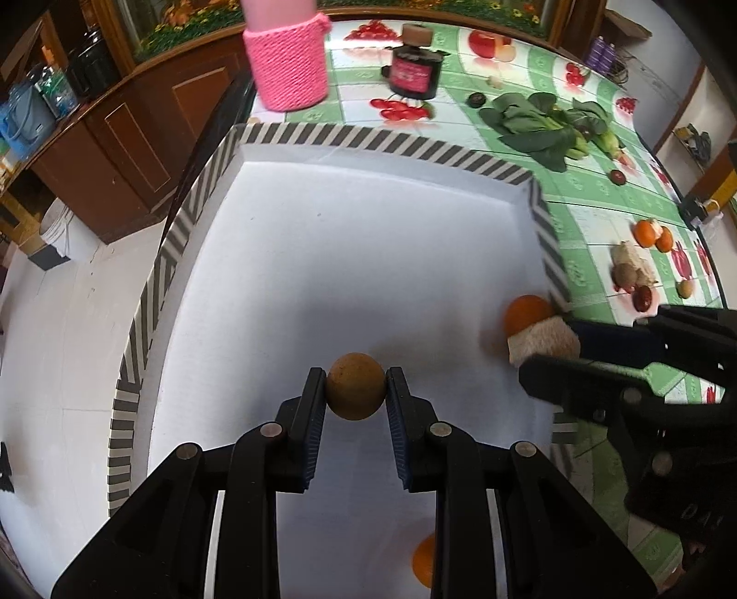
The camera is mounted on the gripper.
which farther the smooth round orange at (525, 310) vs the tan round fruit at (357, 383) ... the smooth round orange
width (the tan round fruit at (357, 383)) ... 2.4 cm
